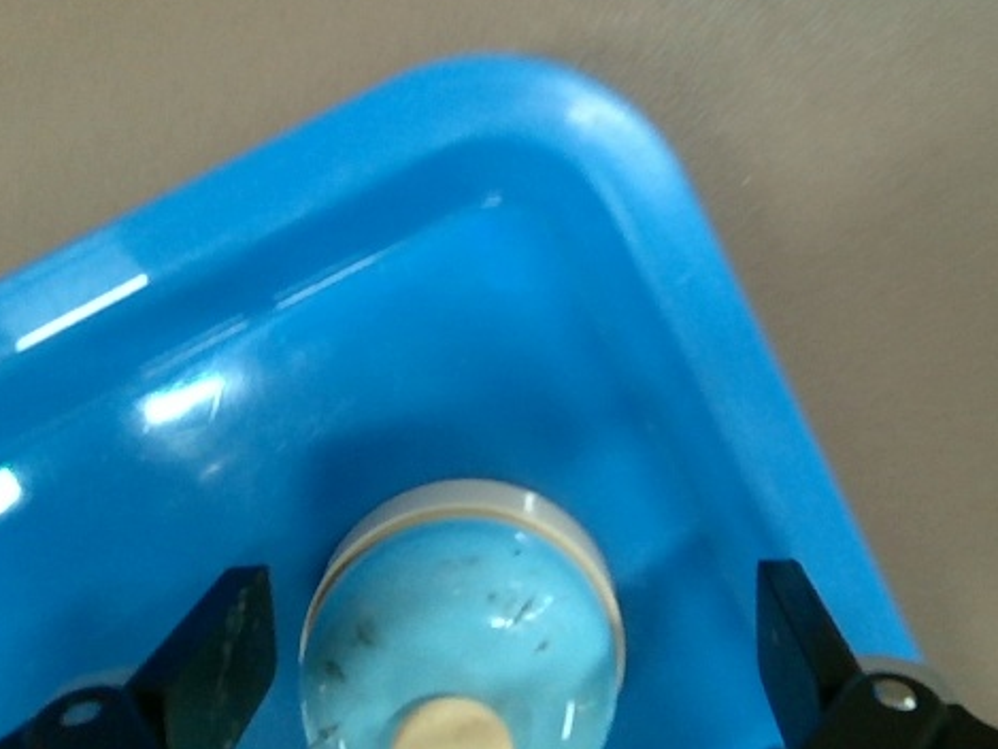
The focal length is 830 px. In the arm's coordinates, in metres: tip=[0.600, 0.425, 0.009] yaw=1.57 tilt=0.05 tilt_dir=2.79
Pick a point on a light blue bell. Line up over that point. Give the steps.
Light blue bell: at (462, 626)
Where the gripper would land: (514, 577)
Error right in the picture ≈ -0.007 m
Error up in the picture ≈ 0.006 m, ignoring height (the point only appears below the landing spot because of the viewpoint)
Picture right, in the arm's axes = (cos(yaw), sin(yaw)) = (cos(1.57), sin(1.57)) = (0.001, 1.000)
Picture up, in the arm's axes = (-sin(yaw), cos(yaw)) = (-1.000, 0.001)
Move = error right · picture right + error up · picture up = -0.007 · (0.001, 1.000) + 0.006 · (-1.000, 0.001) = (-0.006, -0.007) m
New position = tip + move = (0.600, 0.425) + (-0.006, -0.007) = (0.594, 0.418) m
Length of the move = √((-0.006)² + (-0.007)²) = 0.009 m
Already lined up (within 0.02 m)? 0.009 < 0.02, so yes
